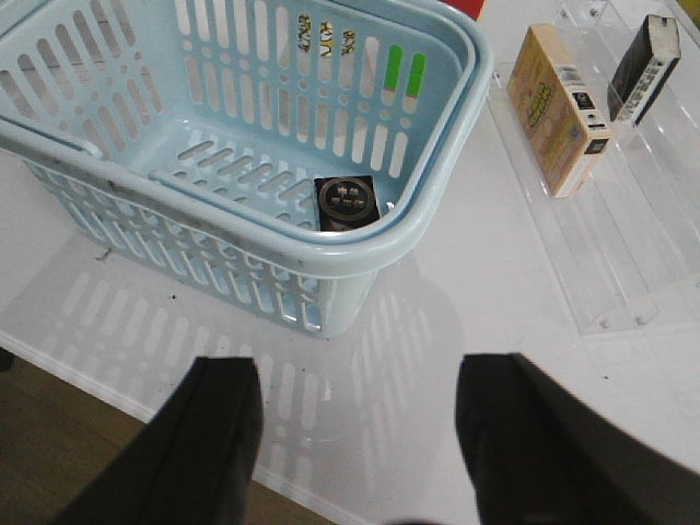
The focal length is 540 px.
The image puts the surface at [585, 25] at a depth of 0.54 metres.
The image puts the surface at [209, 258] at a depth of 0.37 metres.
The image puts the surface at [308, 462] at a depth of 0.39 metres.
The image puts the surface at [412, 233] at a depth of 0.28 metres.
The image puts the surface at [483, 477] at a depth of 0.10 metres.
The image puts the surface at [474, 252] at a depth of 0.49 metres.
From the viewpoint of this photo, the surface at [551, 115] is 0.51 metres away.
